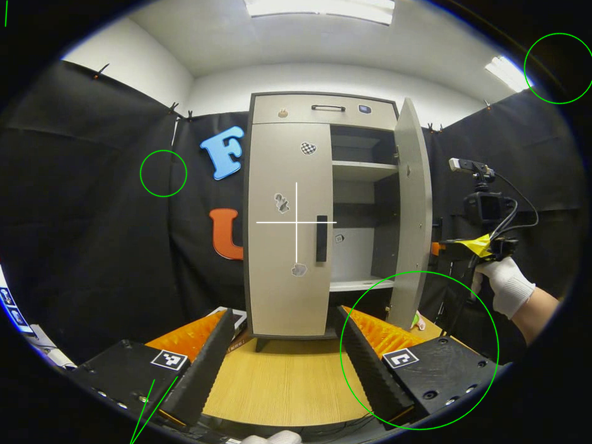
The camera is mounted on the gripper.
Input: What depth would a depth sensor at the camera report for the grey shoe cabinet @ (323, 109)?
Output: around 57.5 cm
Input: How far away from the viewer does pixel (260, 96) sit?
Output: around 56.8 cm
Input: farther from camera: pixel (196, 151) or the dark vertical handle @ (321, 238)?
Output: pixel (196, 151)
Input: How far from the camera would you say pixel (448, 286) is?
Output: around 110.9 cm
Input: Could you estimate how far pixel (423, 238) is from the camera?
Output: around 41.1 cm
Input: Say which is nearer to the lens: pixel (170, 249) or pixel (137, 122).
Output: pixel (137, 122)
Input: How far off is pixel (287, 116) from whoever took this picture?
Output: around 57.1 cm
